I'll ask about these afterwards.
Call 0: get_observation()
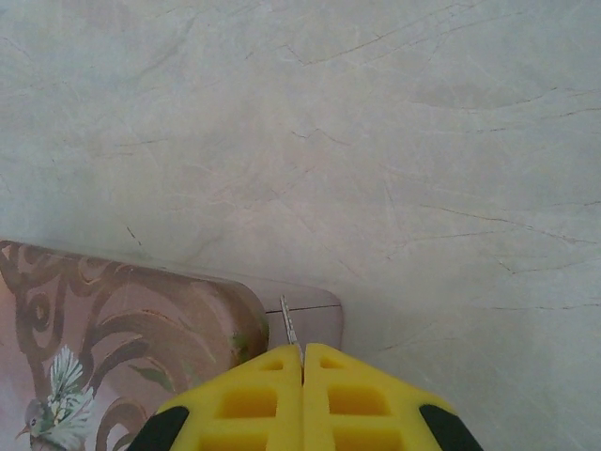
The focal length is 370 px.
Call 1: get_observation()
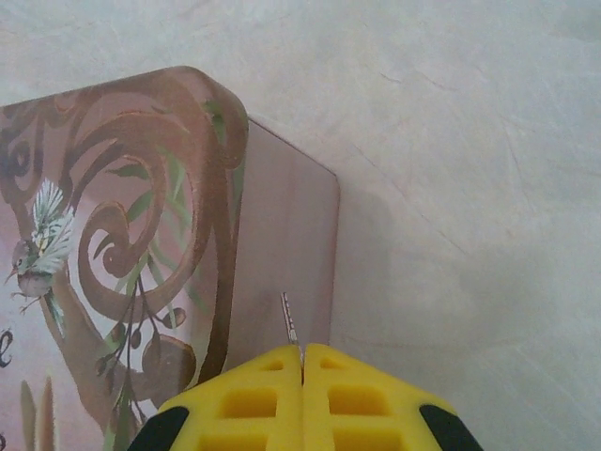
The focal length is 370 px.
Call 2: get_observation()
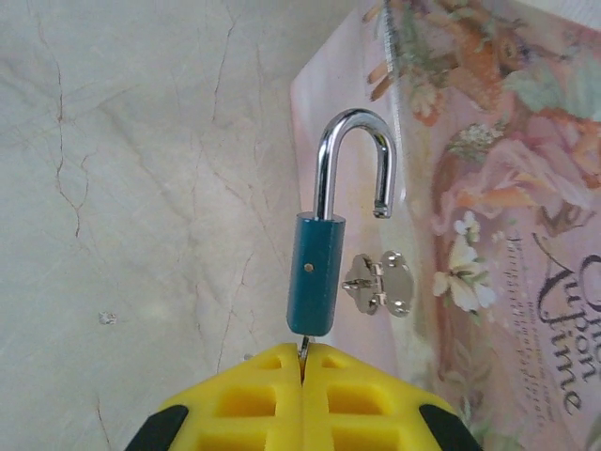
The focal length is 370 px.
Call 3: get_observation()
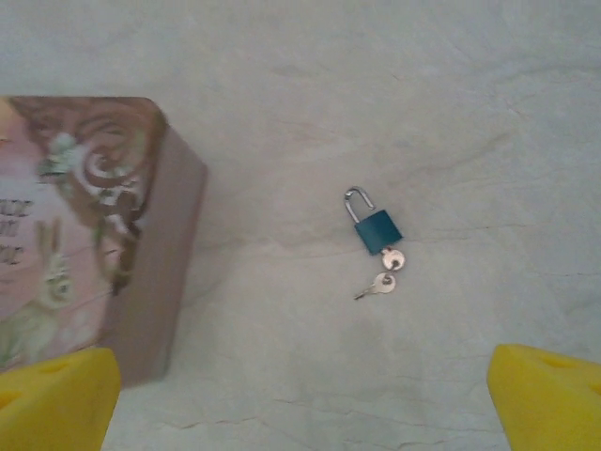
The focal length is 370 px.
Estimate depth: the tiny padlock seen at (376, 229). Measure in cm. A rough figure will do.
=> 25cm.
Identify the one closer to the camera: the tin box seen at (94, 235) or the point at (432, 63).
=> The tin box seen at (94, 235).
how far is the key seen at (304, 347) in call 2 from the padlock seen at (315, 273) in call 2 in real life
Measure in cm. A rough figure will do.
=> 2cm.
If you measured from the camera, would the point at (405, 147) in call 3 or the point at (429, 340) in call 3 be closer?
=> The point at (429, 340) in call 3.
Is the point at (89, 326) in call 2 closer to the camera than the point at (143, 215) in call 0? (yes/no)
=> Yes.
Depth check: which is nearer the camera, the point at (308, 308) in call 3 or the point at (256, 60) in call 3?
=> The point at (308, 308) in call 3.
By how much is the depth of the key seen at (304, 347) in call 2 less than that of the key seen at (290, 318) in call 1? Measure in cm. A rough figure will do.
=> 2cm.
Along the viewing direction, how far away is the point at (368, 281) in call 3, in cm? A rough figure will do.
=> 26cm.
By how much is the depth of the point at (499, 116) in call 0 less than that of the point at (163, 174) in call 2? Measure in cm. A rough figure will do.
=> 3cm.
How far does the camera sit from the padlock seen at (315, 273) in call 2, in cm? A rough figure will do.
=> 8cm.
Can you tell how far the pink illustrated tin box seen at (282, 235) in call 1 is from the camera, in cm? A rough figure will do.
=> 11cm.
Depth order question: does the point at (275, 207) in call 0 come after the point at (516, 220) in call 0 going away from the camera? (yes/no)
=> Yes.
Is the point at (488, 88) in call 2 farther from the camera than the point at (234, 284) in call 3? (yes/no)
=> No.
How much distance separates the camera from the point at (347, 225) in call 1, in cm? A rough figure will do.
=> 15cm.
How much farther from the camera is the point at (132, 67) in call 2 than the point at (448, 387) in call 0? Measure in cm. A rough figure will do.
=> 3cm.
